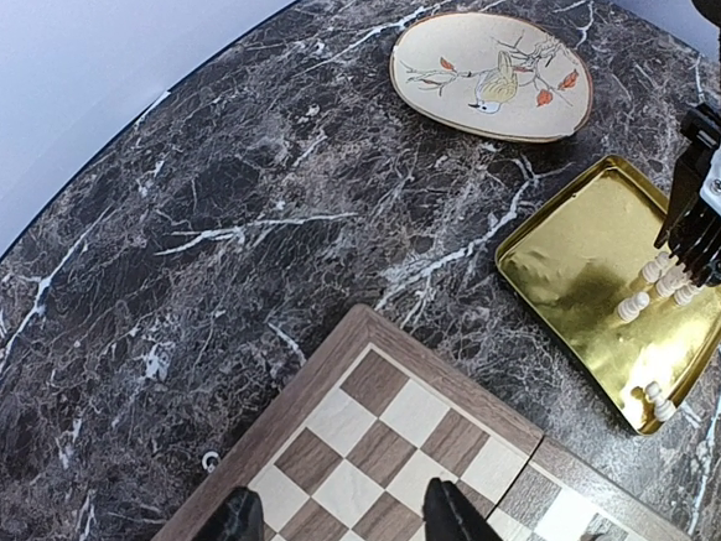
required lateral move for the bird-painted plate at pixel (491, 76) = right
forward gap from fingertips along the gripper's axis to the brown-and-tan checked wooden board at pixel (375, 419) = 12.2 centimeters
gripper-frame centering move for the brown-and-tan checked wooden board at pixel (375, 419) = 2.1 centimeters to the right / 8.4 centimeters down
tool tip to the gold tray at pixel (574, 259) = 26.8 centimeters
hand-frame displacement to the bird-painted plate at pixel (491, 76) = 14.6 centimeters to the right / 11.9 centimeters up / 34.4 centimeters forward
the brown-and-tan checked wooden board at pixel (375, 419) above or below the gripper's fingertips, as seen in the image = above
